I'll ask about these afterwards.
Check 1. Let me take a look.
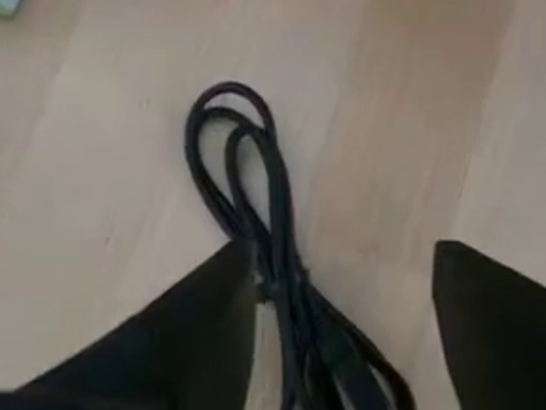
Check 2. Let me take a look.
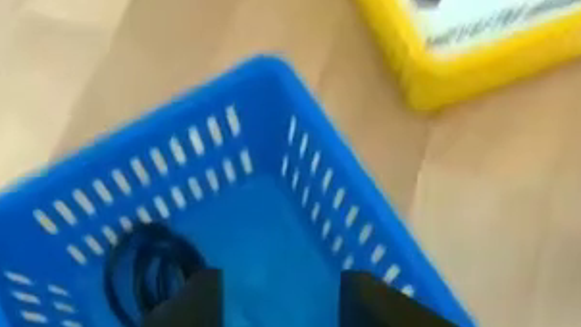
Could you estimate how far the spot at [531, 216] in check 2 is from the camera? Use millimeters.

about 235 millimetres

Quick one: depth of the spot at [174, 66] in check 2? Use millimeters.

about 263 millimetres

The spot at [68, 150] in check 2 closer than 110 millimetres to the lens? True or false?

false

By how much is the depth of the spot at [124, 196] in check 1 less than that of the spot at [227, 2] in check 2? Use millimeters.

78 millimetres

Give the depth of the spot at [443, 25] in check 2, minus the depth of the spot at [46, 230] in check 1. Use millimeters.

50 millimetres

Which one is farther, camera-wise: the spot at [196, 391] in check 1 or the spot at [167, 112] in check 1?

the spot at [167, 112] in check 1

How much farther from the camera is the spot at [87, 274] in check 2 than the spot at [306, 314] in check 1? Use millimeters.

38 millimetres

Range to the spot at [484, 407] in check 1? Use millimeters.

about 84 millimetres

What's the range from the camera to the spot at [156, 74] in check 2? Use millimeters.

about 262 millimetres

